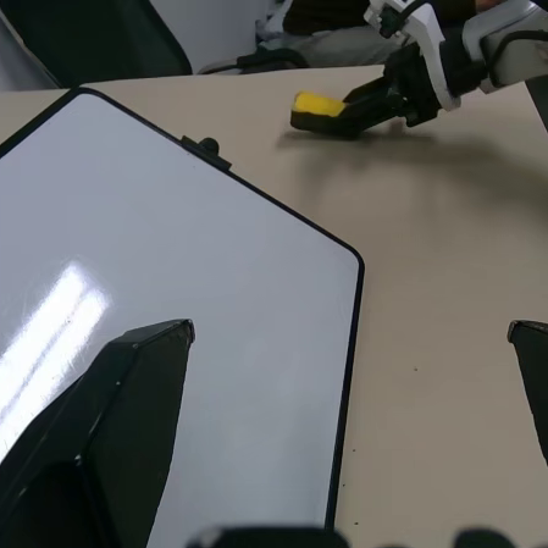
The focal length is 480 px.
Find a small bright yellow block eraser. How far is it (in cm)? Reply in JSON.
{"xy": [306, 103], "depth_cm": 43.6}
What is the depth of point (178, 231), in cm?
23.2
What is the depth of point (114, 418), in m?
0.064
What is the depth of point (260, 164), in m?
0.413
